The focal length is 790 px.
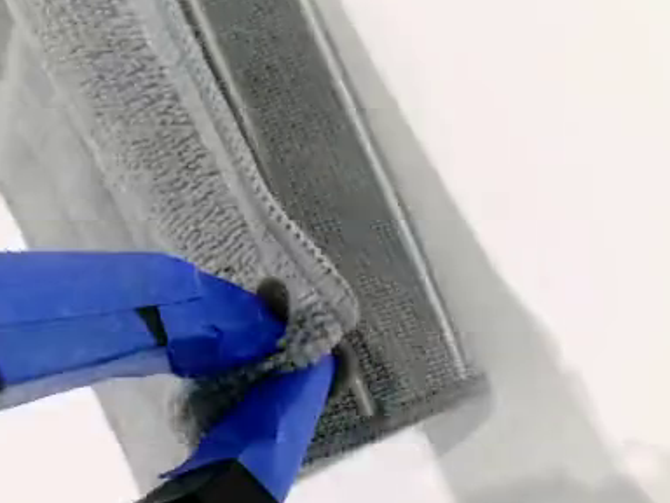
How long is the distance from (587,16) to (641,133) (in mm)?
30

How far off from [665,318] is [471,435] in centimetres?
6.4

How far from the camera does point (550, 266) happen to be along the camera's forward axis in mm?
195

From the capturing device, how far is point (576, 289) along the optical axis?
19.2cm

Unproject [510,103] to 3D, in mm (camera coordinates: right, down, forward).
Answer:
(43, -36, 194)

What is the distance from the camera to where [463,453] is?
0.219 meters

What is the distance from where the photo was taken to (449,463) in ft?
0.730

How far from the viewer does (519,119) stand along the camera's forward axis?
0.193m

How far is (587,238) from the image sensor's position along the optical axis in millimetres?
188

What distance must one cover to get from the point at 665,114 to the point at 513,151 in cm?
3.7

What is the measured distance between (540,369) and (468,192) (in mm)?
50

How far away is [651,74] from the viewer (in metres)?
0.174

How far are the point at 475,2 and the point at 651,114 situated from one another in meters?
0.051

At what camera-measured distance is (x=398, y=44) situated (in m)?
0.210

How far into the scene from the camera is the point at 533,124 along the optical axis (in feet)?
0.629

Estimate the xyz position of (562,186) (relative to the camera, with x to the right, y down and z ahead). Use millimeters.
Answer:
(55, -16, 190)

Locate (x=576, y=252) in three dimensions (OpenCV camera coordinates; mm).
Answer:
(59, 0, 190)

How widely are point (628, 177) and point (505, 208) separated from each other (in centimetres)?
3.2
